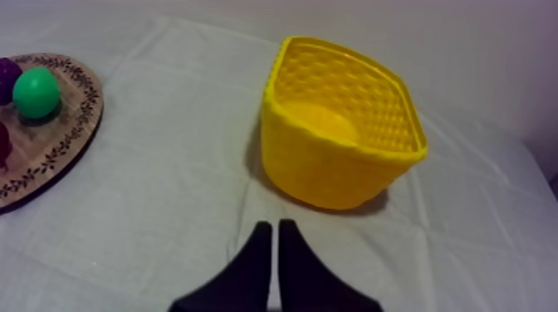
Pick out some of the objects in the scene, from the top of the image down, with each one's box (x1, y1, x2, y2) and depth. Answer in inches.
yellow plastic basket: [262, 37, 428, 210], 18.5 in
round wooden plate: [0, 54, 104, 213], 11.1 in
green ball: [12, 67, 61, 119], 11.0 in

